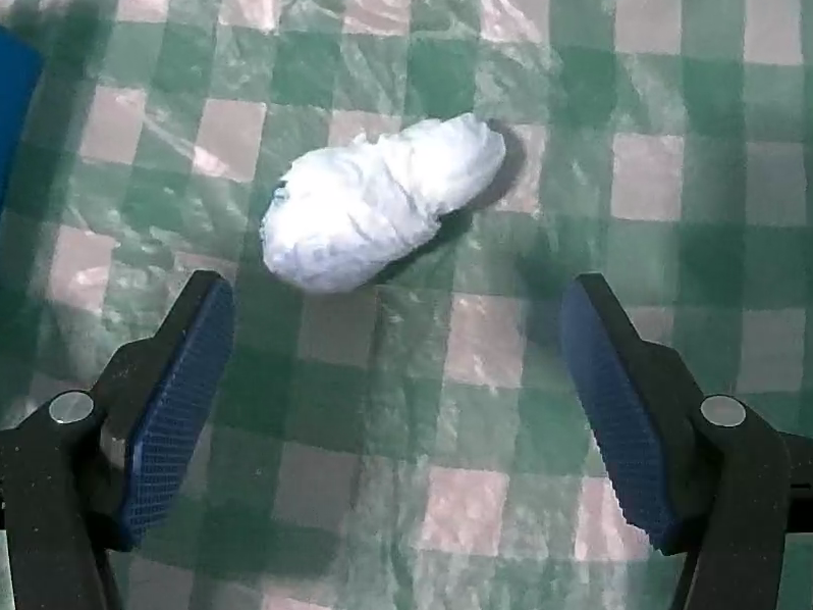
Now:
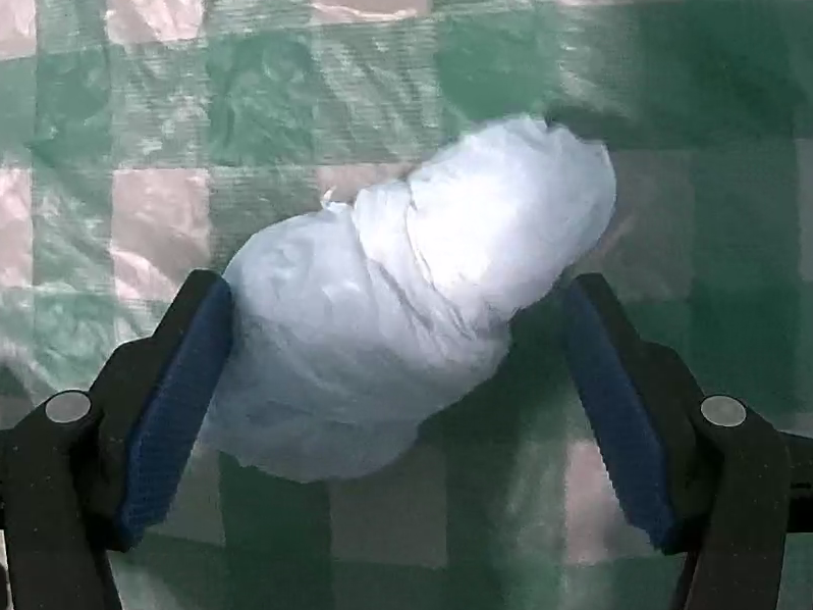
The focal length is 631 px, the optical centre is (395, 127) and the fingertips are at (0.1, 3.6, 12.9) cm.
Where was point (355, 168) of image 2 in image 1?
[352, 113]
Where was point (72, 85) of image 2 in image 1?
[188, 44]
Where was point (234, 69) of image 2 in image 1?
[292, 50]
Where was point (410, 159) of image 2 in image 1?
[384, 113]
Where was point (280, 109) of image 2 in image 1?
[316, 76]
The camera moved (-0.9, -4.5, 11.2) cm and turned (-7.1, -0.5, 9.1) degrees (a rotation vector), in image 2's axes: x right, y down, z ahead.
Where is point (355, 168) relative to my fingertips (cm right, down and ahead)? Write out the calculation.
Same point in image 1: (352, 113)
Lens distortion: small
With the camera's turn undone = (352, 113) rotated by (7.1, 0.5, -9.1) degrees = (349, 41)
Parallax in y = 41 - 168 = -127 px
Pixels from centre = 41 - 127 = -86 px
Depth = (focal length × move down - pixels from centre × move ahead) / parallax = (631 × (-4.5) - (-86) × 11.2) / (-127) = (-2839.5 - (-963.2)) / (-127) = -1876.3 / (-127) = 14.8 cm
Right of the camera = (x - centre x) × depth / focal length = (355 - 395) × 14.8 / 631 = -0.9 cm
Down from the camera = (y - centre y) × depth / focal length = (168 - 127) × 14.8 / 631 = 1.0 cm
Offset = (right, down, depth) - fingertips = (-0.9, 1.0, 14.8) - (0.1, 3.6, 12.9) = (-1.0, -2.6, 1.9) cm
Between the fingers? no
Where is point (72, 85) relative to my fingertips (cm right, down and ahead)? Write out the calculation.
Same point in image 1: (188, 44)
Lens distortion: too large to triangulate
Depth by eye ≈ 16.4 cm
Right of the camera ≈ -9.3 cm
Down from the camera ≈ -1.2 cm
Offset = (right, down, depth) - fingertips = (-9.3, -1.2, 16.4) - (0.1, 3.6, 12.9) = (-9.4, -4.8, 3.5) cm
Between the fingers? no
